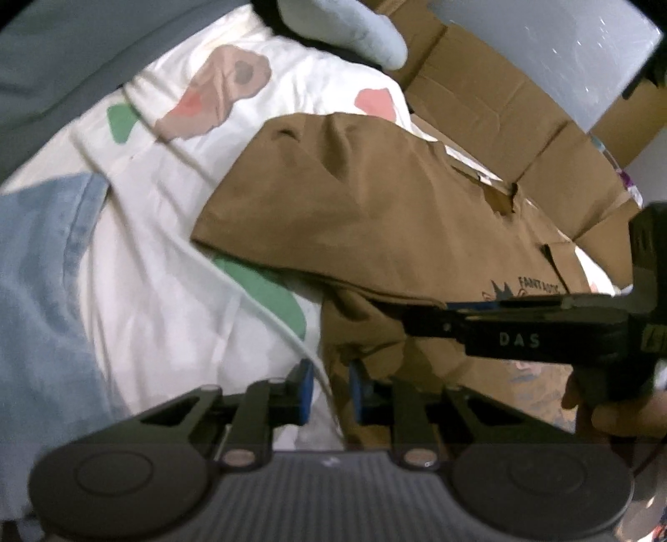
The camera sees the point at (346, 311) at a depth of 17.8 cm.
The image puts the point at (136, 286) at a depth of 14.5 cm.
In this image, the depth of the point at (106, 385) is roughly 11.6 cm.
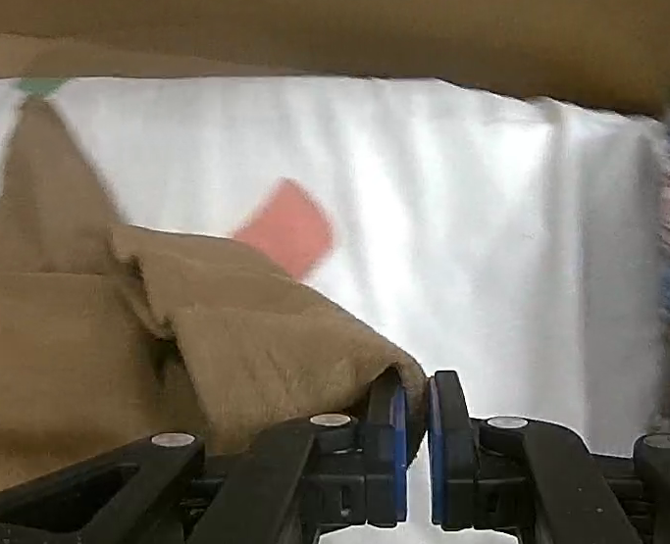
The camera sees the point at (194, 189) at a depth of 37.2 cm.
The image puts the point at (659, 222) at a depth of 30.3 cm.
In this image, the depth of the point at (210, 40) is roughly 46.9 cm.
